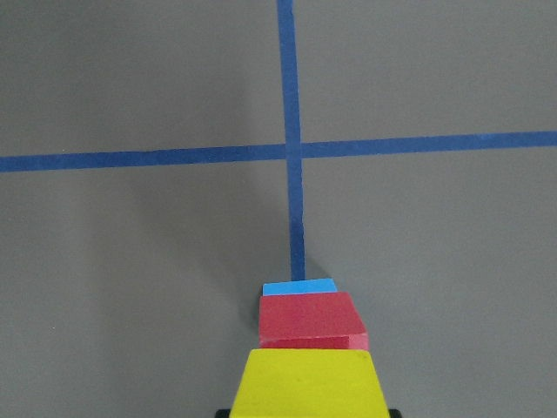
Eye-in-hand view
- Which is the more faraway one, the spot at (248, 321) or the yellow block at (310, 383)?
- The spot at (248, 321)
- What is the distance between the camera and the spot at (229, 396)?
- 30.0 cm
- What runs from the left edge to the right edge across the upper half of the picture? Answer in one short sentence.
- It's a blue line on the grey surface, probably tape.
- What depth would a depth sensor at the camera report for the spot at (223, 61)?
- 25.1 cm
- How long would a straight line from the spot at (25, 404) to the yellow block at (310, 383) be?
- 26.2 cm
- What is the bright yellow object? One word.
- Block
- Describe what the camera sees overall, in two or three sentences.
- A grey surface is marked with two blue lines that cross each other. Near the bottom of the view is what looks like a stack of colored blocks, with yellow nearest the camera, red behind it and blue furthest away. Small dark parts, probably the gripper, show on either side of the yellow block.
